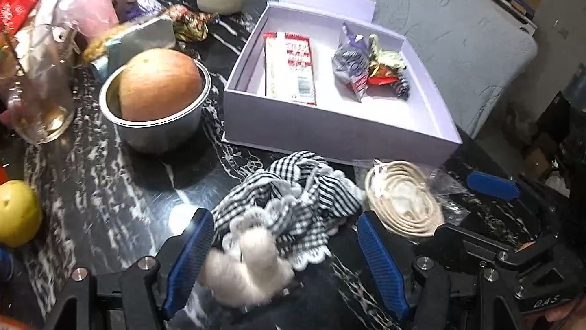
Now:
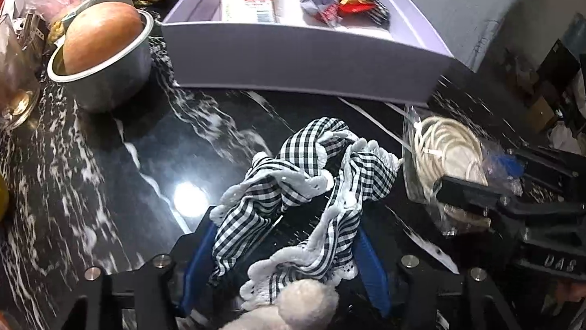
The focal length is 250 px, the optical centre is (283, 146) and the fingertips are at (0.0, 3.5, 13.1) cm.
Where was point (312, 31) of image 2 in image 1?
[349, 118]
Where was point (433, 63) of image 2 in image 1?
[443, 147]
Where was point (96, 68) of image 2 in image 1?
[160, 121]
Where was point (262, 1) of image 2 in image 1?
[303, 67]
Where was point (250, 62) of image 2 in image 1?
[296, 134]
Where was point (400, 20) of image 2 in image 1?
[419, 96]
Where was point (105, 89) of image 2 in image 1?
[161, 136]
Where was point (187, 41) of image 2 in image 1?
[242, 107]
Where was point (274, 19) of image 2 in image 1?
[312, 87]
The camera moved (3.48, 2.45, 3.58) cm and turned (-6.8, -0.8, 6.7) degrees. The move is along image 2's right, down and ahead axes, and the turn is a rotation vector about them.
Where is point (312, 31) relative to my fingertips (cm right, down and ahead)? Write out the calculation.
Same point in image 1: (349, 118)
Lens distortion: too large to triangulate
Estimated depth: about 14.9 cm
Right of the camera: about 1.9 cm
Down from the camera: about -7.4 cm
From the fingertips = (right, down, depth) - fingertips = (1.9, -7.4, 14.9) - (0.0, 3.5, 13.1) = (1.9, -10.9, 1.8) cm
If I closed now, would that point be between the fingertips? no
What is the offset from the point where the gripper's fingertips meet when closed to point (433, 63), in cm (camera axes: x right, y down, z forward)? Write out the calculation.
Same point in image 1: (443, 147)
Lens distortion: too large to triangulate
Estimated depth: about 16.0 cm
Right of the camera: about 11.6 cm
Down from the camera: about -6.4 cm
From the fingertips = (right, down, depth) - fingertips = (11.6, -6.4, 16.0) - (0.0, 3.5, 13.1) = (11.6, -9.9, 2.9) cm
If I closed now, would that point be between the fingertips? no
